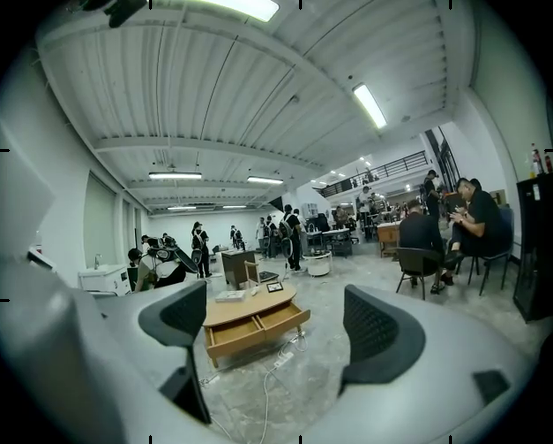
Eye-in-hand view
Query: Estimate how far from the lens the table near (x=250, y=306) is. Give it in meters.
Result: 1.02 m
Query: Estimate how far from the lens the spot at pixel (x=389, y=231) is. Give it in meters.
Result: 2.48 m
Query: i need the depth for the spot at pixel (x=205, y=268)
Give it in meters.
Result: 3.57 m
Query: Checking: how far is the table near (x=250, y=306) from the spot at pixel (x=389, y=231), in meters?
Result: 3.14 m
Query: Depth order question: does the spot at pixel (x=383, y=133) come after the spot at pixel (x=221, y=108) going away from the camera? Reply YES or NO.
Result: YES
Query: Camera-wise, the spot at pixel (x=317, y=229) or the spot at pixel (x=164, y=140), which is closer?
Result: The spot at pixel (x=164, y=140)
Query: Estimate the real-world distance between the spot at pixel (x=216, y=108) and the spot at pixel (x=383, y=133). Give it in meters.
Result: 3.48 m
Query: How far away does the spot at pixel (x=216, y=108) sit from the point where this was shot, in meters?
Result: 1.45 m
